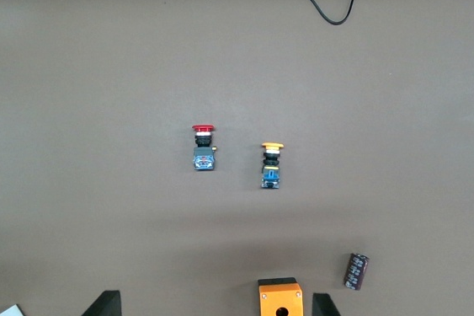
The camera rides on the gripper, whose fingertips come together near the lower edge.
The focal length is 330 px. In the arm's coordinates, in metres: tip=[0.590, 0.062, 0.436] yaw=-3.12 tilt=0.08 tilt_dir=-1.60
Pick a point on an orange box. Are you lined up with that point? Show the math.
Orange box: at (281, 294)
Spot straight below the gripper: (232, 205)
Gap right in the picture ≈ 0.083 m
Gap up in the picture ≈ -0.147 m
Picture right, in the arm's axes = (cos(yaw), sin(yaw)) = (cos(-3.12), sin(-3.12)) = (-1.000, -0.022)
Picture up, in the arm's axes = (-sin(yaw), cos(yaw)) = (0.022, -1.000)
Move = gap right × picture right + gap up × picture up = 0.083 × (-1.000, -0.022) + (-0.147) × (0.022, -1.000) = (-0.086, 0.145) m
Goal = tip + move = (0.590, 0.062) + (-0.086, 0.145) = (0.504, 0.207) m
Length of the move = √((-0.086)² + 0.145²) = 0.169 m
Lined up (within 0.02 m)? 0.169 ≥ 0.02, so no
